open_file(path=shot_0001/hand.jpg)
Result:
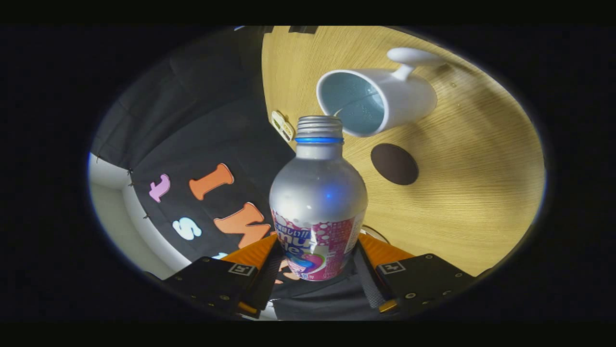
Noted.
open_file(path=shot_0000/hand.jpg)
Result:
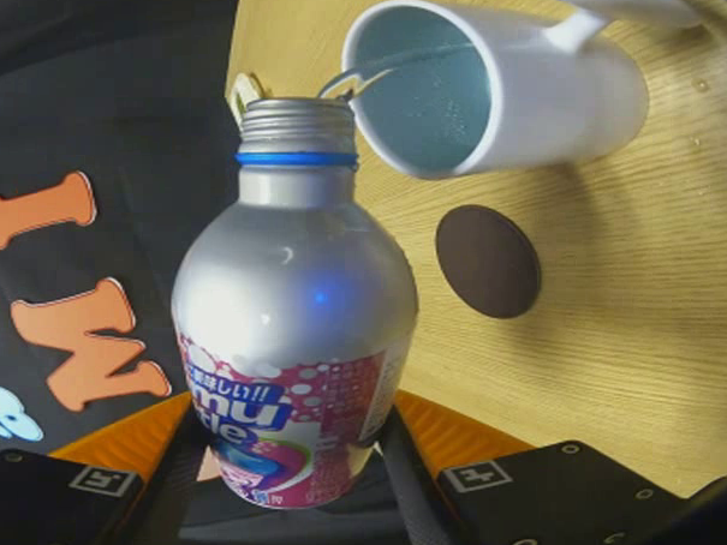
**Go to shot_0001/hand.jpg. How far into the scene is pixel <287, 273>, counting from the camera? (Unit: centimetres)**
67.7

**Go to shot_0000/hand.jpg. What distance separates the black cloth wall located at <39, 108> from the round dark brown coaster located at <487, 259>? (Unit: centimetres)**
81.2

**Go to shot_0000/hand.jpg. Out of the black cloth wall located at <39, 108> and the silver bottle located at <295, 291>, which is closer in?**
silver bottle

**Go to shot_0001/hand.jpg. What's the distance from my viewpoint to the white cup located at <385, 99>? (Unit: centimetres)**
6.9

